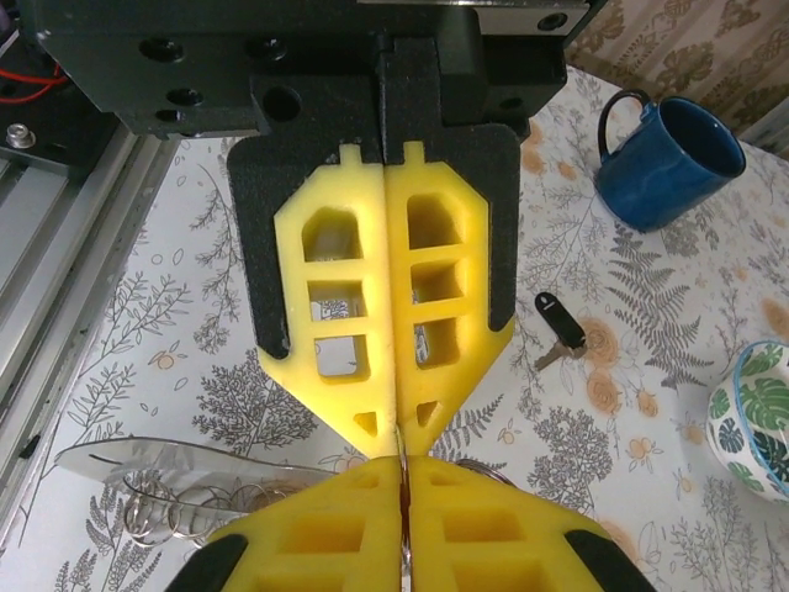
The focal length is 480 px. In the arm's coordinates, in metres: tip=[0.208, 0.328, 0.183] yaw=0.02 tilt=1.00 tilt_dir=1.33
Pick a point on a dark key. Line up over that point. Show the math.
Dark key: at (561, 323)
Going straight down, the gripper lands at: (271, 533)
Offset right in the image ~ 0.192 m
Offset up in the image ~ 0.139 m
Image right, in the arm's axes = (cos(yaw), sin(yaw)) = (cos(0.02), sin(0.02)) = (1.000, 0.020)
Image up, in the arm's axes = (-sin(yaw), cos(yaw)) = (-0.020, 1.000)
Move = offset right * image right + offset up * image up = 0.192 * (1.000, 0.020) + 0.139 * (-0.020, 1.000) = (0.189, 0.143) m
Target = tip + move = (0.208, 0.328) + (0.189, 0.143) = (0.397, 0.471) m
Length of the move = sqrt(0.189**2 + 0.143**2) = 0.237 m
Lined up before moving (within 0.02 m)? 0.237 >= 0.02, so no
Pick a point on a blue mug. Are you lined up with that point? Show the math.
Blue mug: at (672, 160)
Going straight down, the gripper lands at: (271, 533)
Offset right in the image ~ 0.268 m
Offset up in the image ~ 0.261 m
Image right, in the arm's axes = (cos(yaw), sin(yaw)) = (cos(0.02), sin(0.02)) = (1.000, 0.020)
Image up, in the arm's axes = (-sin(yaw), cos(yaw)) = (-0.020, 1.000)
Move = offset right * image right + offset up * image up = 0.268 * (1.000, 0.020) + 0.261 * (-0.020, 1.000) = (0.263, 0.266) m
Target = tip + move = (0.208, 0.328) + (0.263, 0.266) = (0.471, 0.594) m
Length of the move = sqrt(0.263**2 + 0.266**2) = 0.374 m
Lined up (within 0.02 m)? 0.374 >= 0.02, so no
